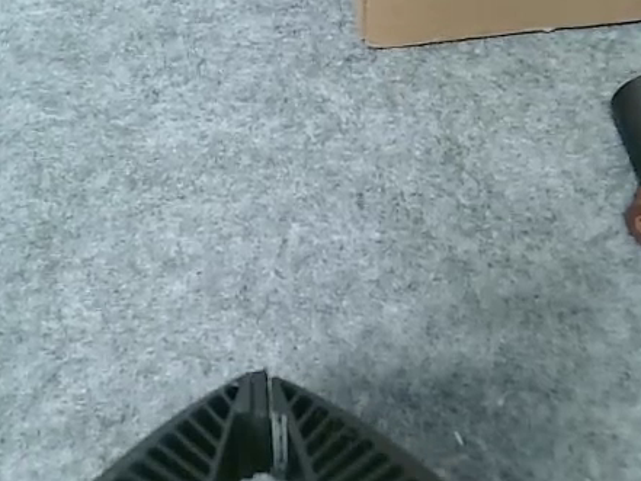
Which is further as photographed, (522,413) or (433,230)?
(433,230)

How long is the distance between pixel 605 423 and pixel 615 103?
10.6cm

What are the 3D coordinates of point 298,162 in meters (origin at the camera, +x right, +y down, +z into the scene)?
(-0.007, -0.026, 0.218)

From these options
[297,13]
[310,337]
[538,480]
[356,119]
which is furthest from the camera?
[297,13]

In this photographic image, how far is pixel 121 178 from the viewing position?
21.6 cm

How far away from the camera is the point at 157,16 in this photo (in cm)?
25.5

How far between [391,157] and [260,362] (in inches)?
3.21

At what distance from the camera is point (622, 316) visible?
18.7 cm

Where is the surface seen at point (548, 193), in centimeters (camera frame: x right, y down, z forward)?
(7.2, -1.4, 20.9)

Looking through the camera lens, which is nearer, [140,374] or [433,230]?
[140,374]

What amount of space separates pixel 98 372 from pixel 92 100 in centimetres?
10.2

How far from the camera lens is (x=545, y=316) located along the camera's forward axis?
18.8cm

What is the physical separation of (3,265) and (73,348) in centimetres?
3.8

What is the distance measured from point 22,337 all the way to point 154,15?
13.5 centimetres

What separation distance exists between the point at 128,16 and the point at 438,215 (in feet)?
0.470

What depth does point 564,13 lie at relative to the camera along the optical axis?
0.774ft

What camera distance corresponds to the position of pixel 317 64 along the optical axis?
9.47 inches

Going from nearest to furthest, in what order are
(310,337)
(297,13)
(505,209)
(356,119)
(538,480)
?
(538,480) < (310,337) < (505,209) < (356,119) < (297,13)

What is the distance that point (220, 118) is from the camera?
0.751 ft

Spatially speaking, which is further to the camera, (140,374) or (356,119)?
(356,119)

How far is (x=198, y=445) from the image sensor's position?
10.8cm

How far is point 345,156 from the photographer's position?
0.718ft

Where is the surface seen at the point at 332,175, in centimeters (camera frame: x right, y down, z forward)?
(0.4, -2.1, 21.5)
